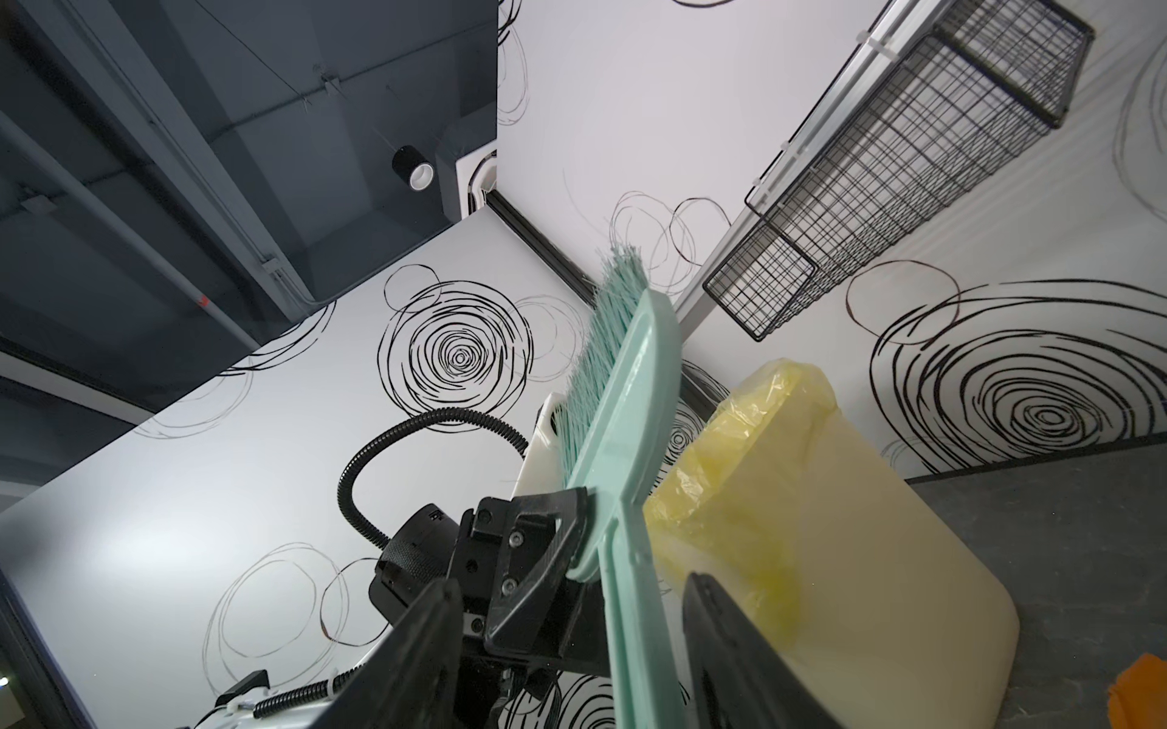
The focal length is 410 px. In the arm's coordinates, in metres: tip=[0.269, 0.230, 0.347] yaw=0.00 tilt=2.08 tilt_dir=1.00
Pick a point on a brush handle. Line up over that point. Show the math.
Brush handle: at (637, 630)
Where the gripper would land: (628, 673)
Offset right in the image: about 0.007 m
Offset up in the image: about 0.003 m
Image right, in the arm's axes = (cos(yaw), sin(yaw)) = (cos(0.00), sin(0.00)) = (1.000, 0.000)
Image up, in the arm's axes = (-sin(yaw), cos(yaw)) = (0.000, 1.000)
Move = offset right * image right + offset up * image up = 0.007 * (1.000, 0.000) + 0.003 * (0.000, 1.000) = (0.007, 0.003) m
New position = tip + move = (0.269, 0.230) + (0.007, 0.003) = (0.276, 0.233) m
Length of the move = sqrt(0.007^2 + 0.003^2) = 0.008 m
Lined up already (within 0.02 m)? 0.008 < 0.02, so yes
